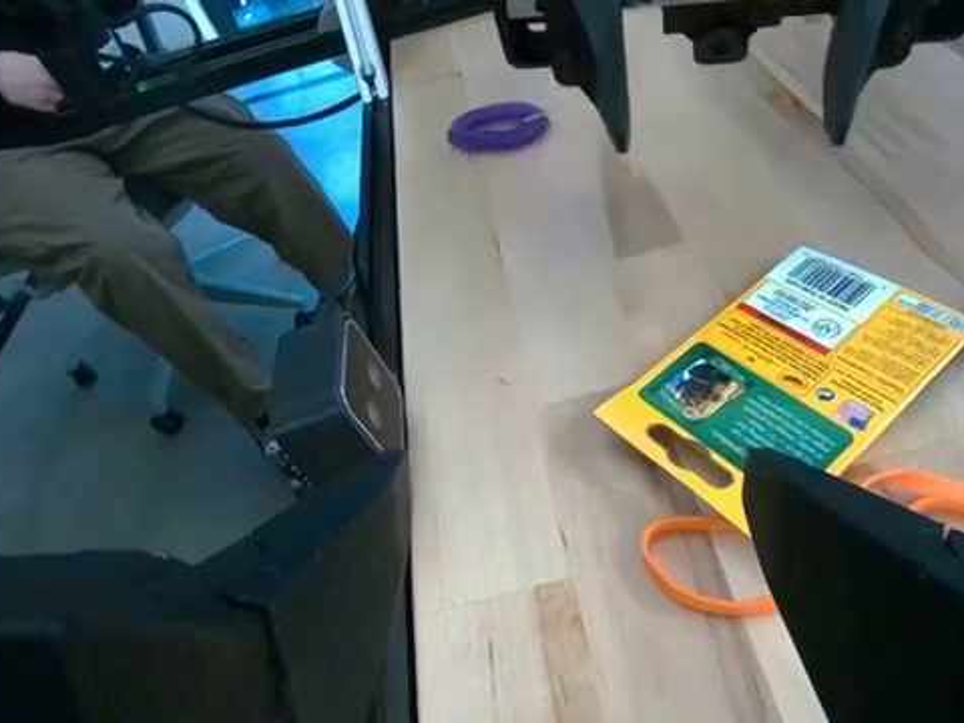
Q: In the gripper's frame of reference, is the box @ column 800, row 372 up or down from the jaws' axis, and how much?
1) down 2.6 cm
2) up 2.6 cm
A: 1
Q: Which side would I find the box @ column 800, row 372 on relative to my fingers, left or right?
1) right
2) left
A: 1
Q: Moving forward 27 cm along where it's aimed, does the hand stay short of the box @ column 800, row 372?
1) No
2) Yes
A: 1
